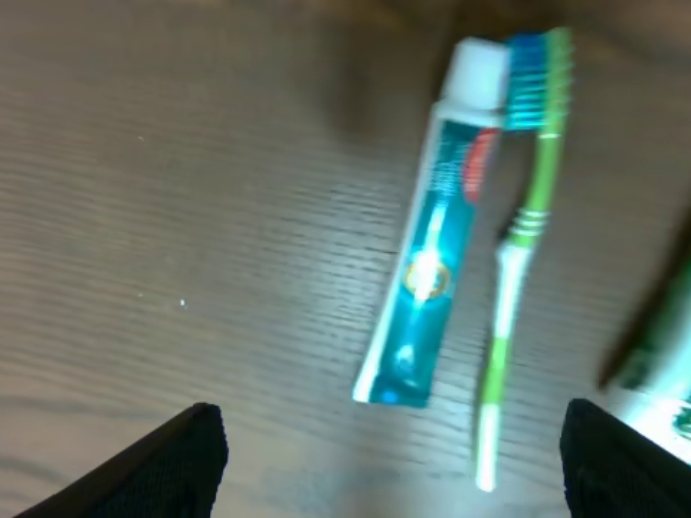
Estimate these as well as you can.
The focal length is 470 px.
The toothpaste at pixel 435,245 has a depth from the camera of 16.0 cm.
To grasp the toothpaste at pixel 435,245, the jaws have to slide right.
